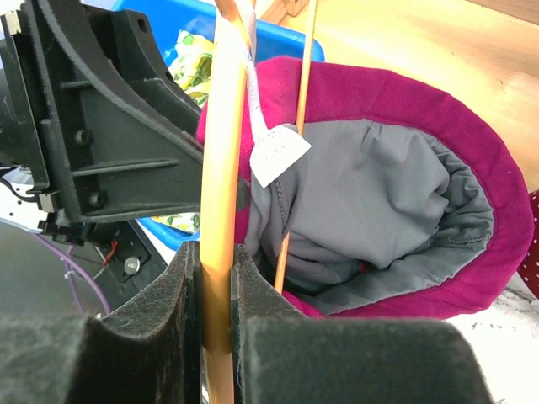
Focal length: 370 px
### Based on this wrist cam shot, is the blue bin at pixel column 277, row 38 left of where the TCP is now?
no

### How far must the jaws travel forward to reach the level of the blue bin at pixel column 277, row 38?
38.0 cm

